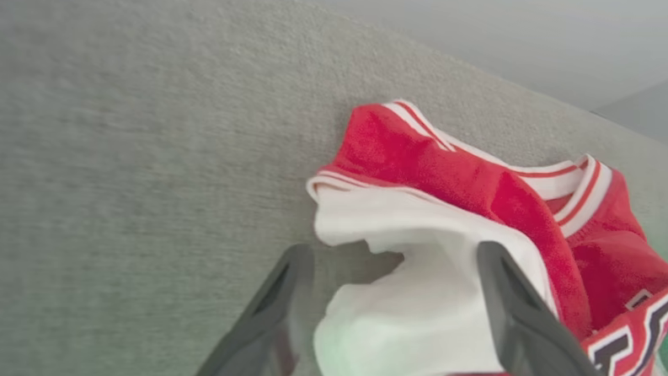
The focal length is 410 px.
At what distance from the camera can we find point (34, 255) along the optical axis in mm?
125

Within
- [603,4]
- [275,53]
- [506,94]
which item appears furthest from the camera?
[603,4]

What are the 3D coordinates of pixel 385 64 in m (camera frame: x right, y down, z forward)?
(0.026, -0.063, 0.213)

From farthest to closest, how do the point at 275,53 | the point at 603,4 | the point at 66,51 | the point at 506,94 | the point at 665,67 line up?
the point at 665,67 > the point at 603,4 > the point at 506,94 > the point at 275,53 > the point at 66,51

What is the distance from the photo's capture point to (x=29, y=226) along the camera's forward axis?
127mm

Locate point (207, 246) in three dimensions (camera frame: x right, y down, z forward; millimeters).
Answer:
(-41, 20, 145)

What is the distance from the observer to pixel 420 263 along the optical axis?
0.435 ft

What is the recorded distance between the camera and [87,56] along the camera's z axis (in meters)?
0.150

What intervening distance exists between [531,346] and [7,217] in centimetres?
13.8

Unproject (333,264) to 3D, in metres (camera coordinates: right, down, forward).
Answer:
(0.000, 0.030, 0.162)

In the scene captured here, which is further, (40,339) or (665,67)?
(665,67)

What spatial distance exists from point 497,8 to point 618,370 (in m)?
0.393

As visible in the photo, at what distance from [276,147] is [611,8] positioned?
0.429 m

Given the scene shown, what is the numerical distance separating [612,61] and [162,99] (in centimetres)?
54.4

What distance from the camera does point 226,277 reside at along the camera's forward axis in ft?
0.473

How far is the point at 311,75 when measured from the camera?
0.189 meters

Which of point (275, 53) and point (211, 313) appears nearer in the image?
point (211, 313)

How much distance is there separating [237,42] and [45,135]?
0.247 ft

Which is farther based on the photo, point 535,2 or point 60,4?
point 535,2

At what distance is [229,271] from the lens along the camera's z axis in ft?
0.476

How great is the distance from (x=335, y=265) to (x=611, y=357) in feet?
0.335

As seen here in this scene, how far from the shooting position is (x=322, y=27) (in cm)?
20.2

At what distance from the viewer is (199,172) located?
0.499ft
